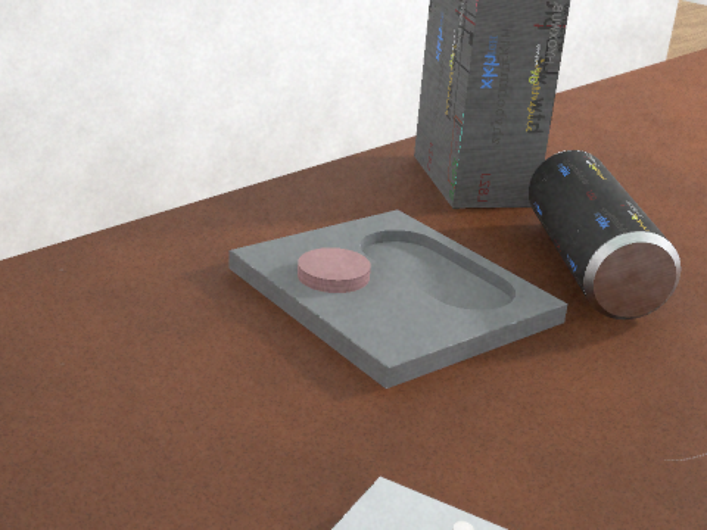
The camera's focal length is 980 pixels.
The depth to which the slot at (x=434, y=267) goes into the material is 0.8 cm.
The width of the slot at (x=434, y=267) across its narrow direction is 5.0 cm.
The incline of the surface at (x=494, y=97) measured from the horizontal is 90°.
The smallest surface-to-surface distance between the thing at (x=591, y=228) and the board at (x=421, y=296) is 1.2 cm.
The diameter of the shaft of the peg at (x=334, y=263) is 3.9 cm.
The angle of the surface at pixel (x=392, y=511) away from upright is 90°.
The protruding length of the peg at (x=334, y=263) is 0.8 cm.
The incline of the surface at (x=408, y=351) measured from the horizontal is 1°.
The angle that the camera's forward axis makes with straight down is 64°.
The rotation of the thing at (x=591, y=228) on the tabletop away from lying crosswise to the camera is 86°.
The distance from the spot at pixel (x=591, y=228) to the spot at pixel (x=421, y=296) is 10.1 cm.
